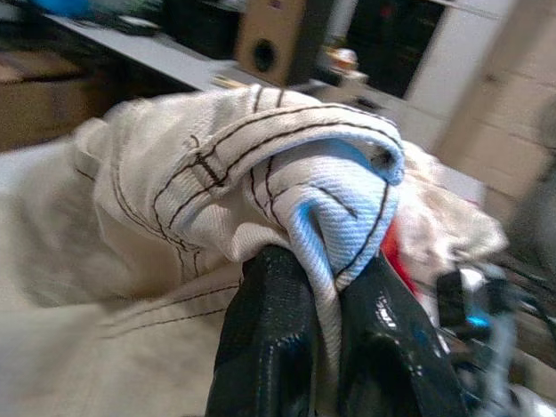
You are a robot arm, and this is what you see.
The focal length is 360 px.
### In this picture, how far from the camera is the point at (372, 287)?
Approximately 6.1 centimetres

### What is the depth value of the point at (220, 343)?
Approximately 6.1 centimetres

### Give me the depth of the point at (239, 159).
Approximately 8.4 centimetres

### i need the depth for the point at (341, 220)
Approximately 6.6 centimetres

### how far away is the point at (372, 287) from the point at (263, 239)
Approximately 2.9 centimetres

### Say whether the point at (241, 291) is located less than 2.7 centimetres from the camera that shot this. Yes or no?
No

